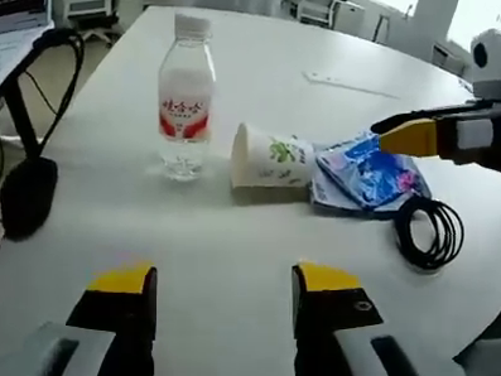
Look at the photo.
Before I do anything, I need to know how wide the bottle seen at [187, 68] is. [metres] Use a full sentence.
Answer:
The physical width of the bottle seen at [187, 68] comes out to 0.046 metres.
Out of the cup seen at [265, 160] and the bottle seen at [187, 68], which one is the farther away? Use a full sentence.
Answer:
Of the cup seen at [265, 160] and the bottle seen at [187, 68], the one farther from the camera is the cup.
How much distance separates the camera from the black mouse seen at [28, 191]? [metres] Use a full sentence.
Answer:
Along the camera's viewing axis, the black mouse seen at [28, 191] is 0.223 metres out.
